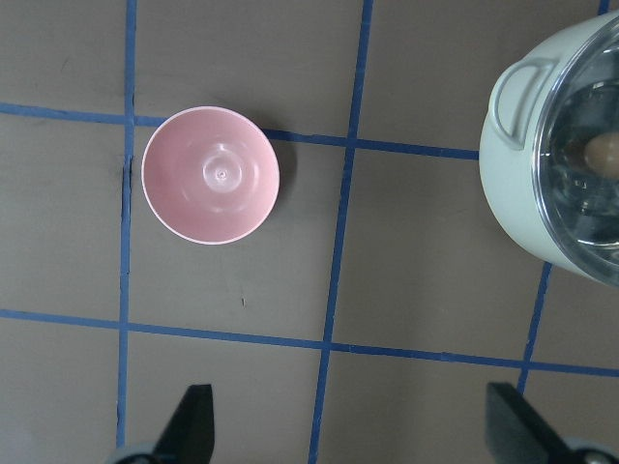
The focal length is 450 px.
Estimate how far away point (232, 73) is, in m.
0.468
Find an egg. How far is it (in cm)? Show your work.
Position in the image: (603, 147)
Edges: (601, 133), (601, 176)
Size in pixels = 176 - 133 = 43 px
Real size ≈ 4.0 cm
Depth = focal length · real size / size in pixels = 450 · 4.0 / 43 = 41.9 cm
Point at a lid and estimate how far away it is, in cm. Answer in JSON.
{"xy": [576, 140], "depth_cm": 43.3}
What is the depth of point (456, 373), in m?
0.535
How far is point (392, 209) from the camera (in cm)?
49.6
